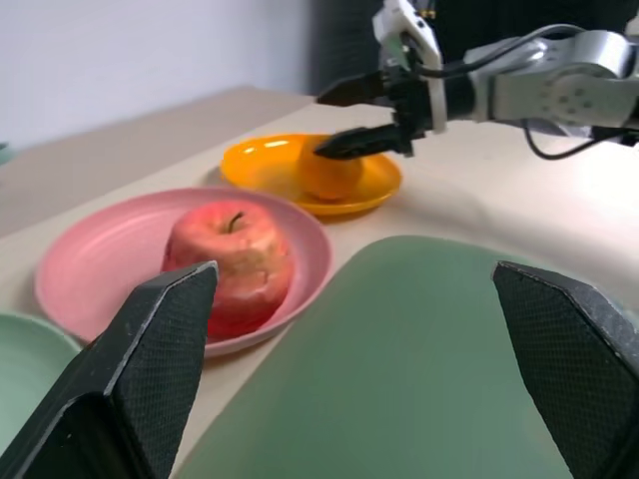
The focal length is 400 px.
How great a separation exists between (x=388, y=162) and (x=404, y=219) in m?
0.095

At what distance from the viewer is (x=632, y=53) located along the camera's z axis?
293mm

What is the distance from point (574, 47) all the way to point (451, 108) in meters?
0.098

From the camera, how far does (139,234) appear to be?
33.7 cm

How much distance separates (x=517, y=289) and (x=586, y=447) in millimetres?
34

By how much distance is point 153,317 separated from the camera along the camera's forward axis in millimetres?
69

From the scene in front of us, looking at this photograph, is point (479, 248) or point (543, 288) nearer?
point (543, 288)

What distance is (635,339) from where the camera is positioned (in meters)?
0.062

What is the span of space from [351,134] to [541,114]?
0.161 m

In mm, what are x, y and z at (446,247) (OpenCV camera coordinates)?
(110, 6, 340)

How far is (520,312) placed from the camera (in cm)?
8.9

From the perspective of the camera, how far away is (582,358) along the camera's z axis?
6.7 centimetres

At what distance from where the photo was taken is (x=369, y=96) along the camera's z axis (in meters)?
0.374

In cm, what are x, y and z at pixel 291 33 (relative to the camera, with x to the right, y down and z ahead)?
(-6.8, -50.2, 94.2)

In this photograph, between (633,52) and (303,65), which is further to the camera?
(303,65)

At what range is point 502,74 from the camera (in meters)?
0.318

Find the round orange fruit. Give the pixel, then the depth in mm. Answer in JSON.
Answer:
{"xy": [329, 173], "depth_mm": 389}
